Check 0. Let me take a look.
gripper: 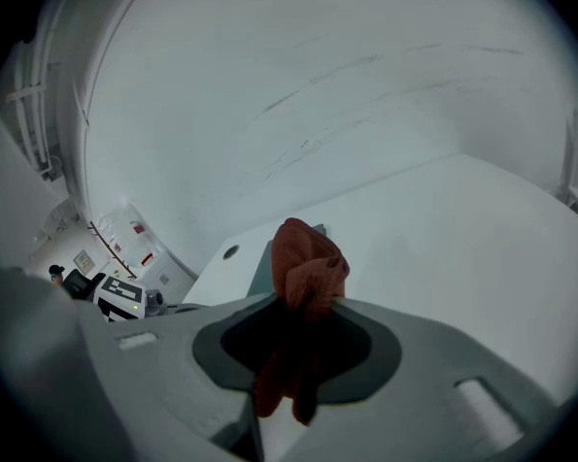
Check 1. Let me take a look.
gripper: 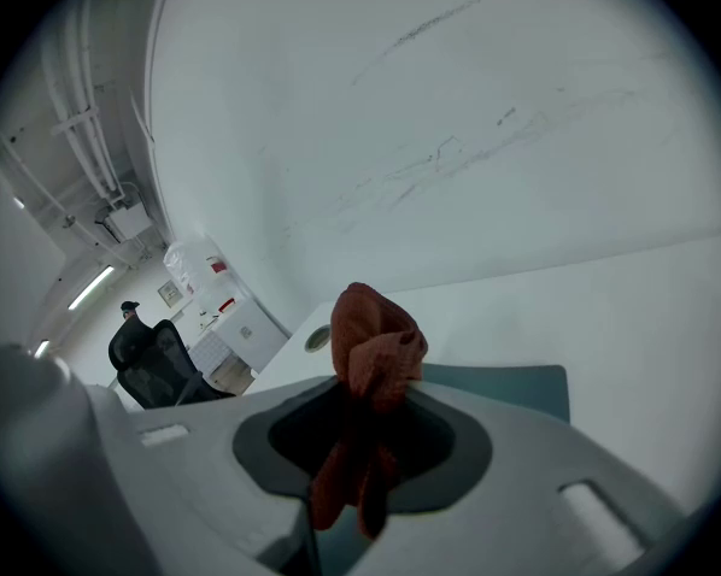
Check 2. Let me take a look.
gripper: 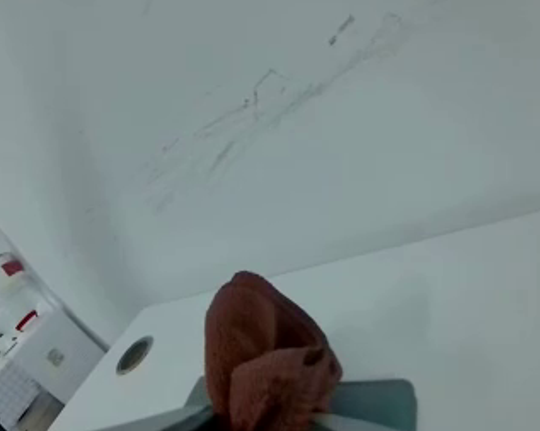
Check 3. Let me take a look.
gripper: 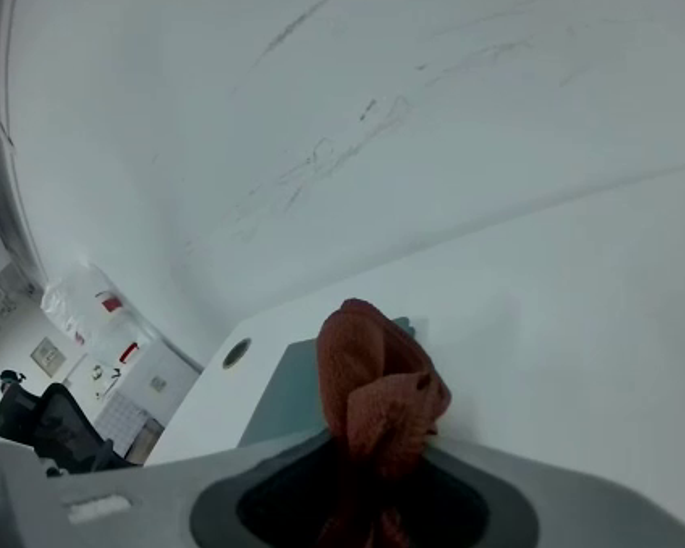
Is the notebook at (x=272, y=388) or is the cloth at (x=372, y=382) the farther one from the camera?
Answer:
the notebook
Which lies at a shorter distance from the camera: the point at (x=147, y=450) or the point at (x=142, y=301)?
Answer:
the point at (x=142, y=301)
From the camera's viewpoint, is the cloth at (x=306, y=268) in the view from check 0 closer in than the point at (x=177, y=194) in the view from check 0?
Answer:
yes
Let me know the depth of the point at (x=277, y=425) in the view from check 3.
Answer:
~7.3 inches
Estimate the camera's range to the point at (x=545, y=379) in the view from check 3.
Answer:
~4.2 inches
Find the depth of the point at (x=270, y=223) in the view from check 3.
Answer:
~15.5 inches
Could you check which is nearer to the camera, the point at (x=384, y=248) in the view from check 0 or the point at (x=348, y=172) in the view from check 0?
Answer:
the point at (x=384, y=248) in the view from check 0
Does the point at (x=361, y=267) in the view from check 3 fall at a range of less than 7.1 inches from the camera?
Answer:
no
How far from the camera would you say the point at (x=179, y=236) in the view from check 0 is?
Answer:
~30.7 inches
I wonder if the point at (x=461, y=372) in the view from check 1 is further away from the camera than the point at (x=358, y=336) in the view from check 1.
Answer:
yes
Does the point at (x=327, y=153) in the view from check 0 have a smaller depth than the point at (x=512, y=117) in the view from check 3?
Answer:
no
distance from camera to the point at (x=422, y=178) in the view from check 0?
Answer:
~11.0 inches
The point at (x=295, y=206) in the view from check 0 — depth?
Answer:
~19.0 inches
